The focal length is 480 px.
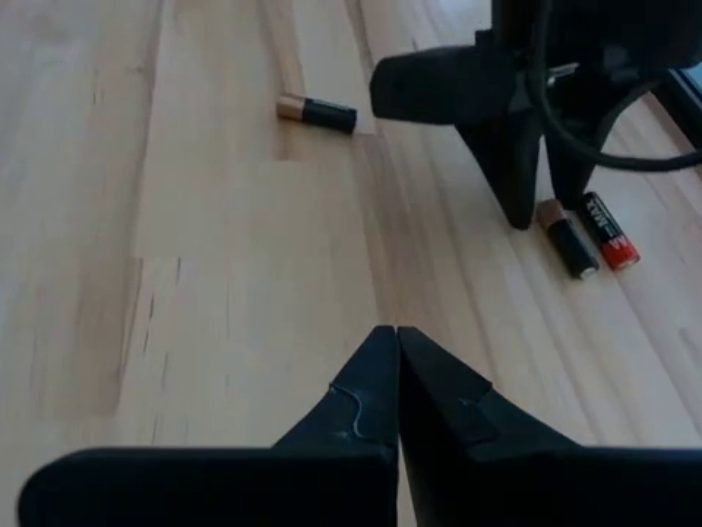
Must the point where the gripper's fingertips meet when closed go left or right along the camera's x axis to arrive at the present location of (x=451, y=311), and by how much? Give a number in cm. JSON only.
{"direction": "right", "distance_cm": 4.0}

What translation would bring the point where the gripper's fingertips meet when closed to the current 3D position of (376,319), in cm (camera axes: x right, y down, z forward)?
(0.3, 0.7, 11.3)

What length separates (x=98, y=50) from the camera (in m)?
0.29

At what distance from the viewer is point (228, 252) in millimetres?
228

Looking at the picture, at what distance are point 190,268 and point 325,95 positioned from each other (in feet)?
0.51

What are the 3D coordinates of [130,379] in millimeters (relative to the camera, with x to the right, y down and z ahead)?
(-87, 46, 185)

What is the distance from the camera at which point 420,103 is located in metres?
0.20

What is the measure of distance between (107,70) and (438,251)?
0.22 meters

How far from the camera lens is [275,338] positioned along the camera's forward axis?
20.7cm

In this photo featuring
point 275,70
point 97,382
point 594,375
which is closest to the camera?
point 97,382

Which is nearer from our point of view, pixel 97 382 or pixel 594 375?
pixel 97 382

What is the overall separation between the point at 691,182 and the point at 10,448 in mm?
415

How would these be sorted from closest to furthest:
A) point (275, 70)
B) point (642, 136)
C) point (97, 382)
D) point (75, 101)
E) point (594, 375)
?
point (97, 382), point (594, 375), point (75, 101), point (275, 70), point (642, 136)

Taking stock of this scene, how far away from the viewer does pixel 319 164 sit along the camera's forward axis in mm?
272

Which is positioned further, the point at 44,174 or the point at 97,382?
the point at 44,174

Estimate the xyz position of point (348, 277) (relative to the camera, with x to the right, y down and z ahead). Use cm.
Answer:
(-0.1, 0.7, 23.3)

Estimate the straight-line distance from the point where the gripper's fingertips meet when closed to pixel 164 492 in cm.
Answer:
7.7

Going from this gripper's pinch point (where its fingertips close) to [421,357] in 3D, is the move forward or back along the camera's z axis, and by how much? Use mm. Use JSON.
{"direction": "back", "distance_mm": 22}

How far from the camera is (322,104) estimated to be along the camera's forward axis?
284 millimetres

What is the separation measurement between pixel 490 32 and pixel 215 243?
0.17 metres

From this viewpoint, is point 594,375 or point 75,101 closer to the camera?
point 594,375

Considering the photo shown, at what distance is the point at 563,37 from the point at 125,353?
23.3 centimetres

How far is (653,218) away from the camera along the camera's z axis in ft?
0.99

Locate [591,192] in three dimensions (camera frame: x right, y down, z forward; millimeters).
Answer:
(143, -42, 285)

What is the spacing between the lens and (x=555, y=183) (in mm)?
287

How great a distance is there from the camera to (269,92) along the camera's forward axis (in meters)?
0.30

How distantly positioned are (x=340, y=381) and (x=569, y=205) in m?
0.25
